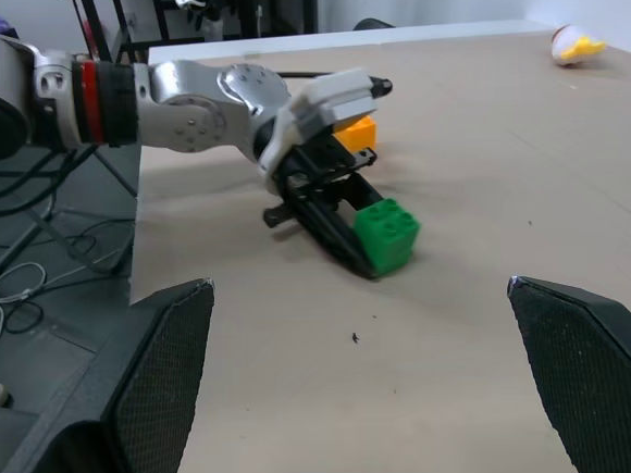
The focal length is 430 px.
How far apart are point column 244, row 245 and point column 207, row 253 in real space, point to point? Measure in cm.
3 centimetres
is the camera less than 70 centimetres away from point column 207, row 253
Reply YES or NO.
YES
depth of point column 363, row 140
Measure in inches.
15 inches
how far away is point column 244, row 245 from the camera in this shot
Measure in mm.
315 millimetres
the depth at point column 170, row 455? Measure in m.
0.07 metres
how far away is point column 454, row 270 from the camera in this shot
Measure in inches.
11 inches
